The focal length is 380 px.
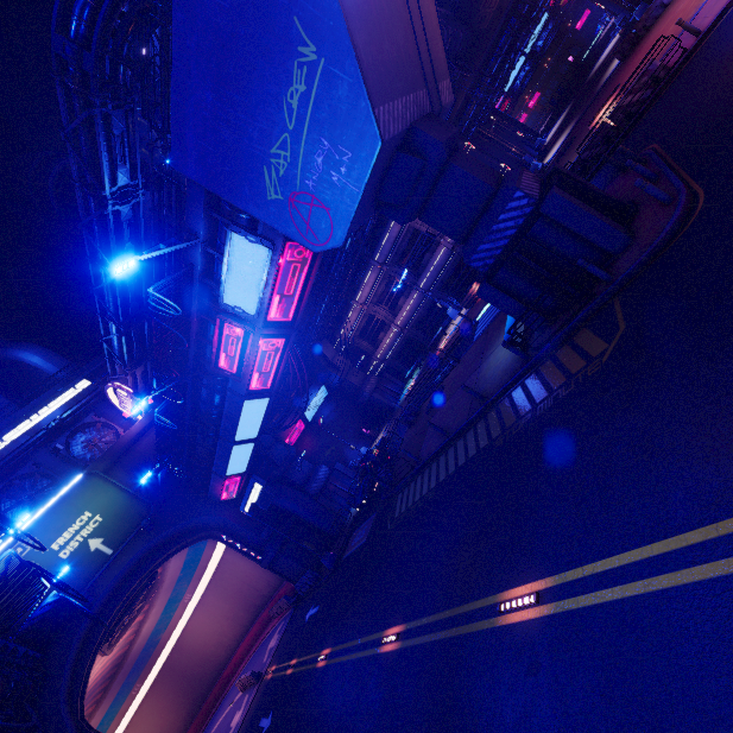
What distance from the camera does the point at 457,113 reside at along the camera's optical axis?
3478 cm

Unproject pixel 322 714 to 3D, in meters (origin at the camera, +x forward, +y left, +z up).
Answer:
(13.54, 1.57, -12.51)

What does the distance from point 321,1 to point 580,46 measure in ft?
260

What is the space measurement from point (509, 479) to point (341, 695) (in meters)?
9.77

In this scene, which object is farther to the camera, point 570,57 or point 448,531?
point 570,57

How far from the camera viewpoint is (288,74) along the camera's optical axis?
952 cm

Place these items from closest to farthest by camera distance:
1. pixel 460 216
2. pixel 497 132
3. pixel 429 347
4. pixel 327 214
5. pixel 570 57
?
pixel 327 214 → pixel 460 216 → pixel 429 347 → pixel 497 132 → pixel 570 57

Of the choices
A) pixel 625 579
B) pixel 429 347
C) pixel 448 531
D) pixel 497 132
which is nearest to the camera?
pixel 625 579

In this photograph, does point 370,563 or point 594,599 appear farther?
point 370,563

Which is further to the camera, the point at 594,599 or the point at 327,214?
the point at 327,214

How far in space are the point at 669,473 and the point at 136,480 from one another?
3274 centimetres

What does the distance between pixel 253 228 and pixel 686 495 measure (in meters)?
13.5

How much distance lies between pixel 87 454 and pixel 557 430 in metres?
35.1

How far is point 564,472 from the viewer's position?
27.5ft

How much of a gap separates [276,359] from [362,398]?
23473 mm

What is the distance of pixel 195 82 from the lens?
1046 cm

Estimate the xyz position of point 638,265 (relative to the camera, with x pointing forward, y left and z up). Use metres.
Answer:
(10.08, -7.24, 2.68)

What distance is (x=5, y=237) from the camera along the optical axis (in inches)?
1980

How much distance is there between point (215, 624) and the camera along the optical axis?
41830 millimetres

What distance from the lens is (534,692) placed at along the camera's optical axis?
6.06 meters

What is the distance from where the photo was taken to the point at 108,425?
3298 cm

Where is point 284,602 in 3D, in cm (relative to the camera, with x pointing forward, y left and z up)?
(3305, 714, -2066)

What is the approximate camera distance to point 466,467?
13.8 m
